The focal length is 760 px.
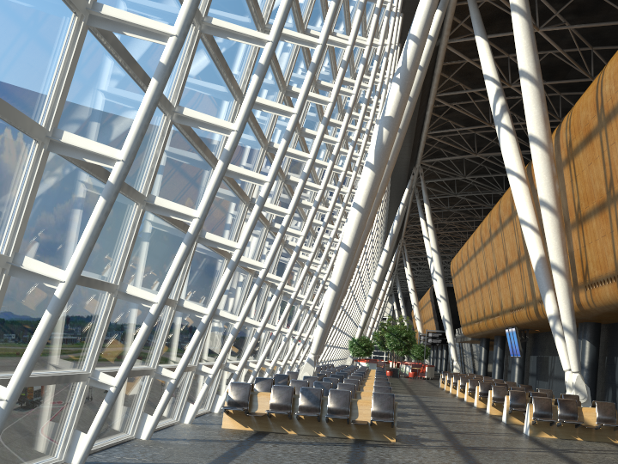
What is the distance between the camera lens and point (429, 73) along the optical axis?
36.1 metres

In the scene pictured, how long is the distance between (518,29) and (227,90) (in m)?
11.5

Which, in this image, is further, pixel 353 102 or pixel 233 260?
pixel 353 102

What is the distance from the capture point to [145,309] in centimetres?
1059

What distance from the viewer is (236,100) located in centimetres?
1215

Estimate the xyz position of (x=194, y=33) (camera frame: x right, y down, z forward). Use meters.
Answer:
(-1.38, -2.34, 9.53)

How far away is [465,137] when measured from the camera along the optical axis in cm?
5557

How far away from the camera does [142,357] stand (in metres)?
11.1

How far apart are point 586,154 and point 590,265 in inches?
111

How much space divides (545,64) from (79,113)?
38954mm

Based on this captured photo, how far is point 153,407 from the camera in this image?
1240cm

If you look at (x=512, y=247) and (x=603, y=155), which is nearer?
(x=603, y=155)

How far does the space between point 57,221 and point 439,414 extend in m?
15.7

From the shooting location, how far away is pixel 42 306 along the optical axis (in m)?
7.43

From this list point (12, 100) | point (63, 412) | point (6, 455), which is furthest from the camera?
point (63, 412)

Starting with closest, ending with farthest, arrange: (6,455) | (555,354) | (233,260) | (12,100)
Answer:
(12,100)
(6,455)
(233,260)
(555,354)

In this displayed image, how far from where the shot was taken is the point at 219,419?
15.3 m

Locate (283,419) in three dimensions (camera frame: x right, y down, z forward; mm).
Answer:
(-469, 3485, 13809)

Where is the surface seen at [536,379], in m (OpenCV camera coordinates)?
(10.32, 6.63, 33.94)

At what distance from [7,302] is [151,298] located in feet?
8.18

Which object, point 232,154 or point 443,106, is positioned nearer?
point 232,154

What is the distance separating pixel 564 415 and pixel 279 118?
29.0ft

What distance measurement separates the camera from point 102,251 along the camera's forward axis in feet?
28.1
